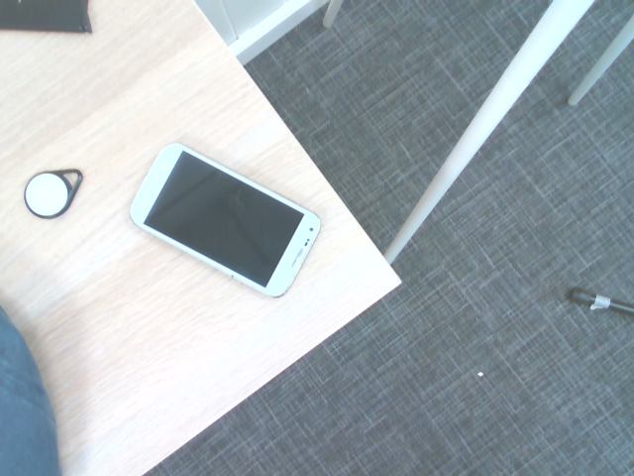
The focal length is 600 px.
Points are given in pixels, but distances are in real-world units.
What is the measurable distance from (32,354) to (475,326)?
956 mm

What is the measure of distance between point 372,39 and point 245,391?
0.968 m

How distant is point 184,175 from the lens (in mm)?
424

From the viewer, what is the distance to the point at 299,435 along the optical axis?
3.952 ft

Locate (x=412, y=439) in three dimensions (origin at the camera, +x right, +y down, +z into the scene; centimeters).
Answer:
(18.7, 41.3, 120.3)

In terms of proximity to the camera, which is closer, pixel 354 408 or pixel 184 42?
pixel 184 42

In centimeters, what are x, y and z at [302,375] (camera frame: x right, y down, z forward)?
(-3.2, 28.8, 121.0)

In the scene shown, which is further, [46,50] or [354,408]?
[354,408]

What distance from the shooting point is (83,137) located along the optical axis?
437mm

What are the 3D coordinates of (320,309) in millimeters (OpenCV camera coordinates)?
(2, 55, 427)

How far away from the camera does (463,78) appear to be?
1.233 m

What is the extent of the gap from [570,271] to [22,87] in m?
1.075

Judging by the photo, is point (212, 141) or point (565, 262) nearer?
point (212, 141)

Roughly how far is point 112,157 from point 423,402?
0.936 m

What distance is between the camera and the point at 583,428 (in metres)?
1.200

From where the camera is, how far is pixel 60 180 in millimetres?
438

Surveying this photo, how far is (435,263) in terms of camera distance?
1.218 meters

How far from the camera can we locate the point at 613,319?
1209mm

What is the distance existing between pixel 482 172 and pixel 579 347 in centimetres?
39.8

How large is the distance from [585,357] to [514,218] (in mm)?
308

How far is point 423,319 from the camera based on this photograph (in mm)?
1213
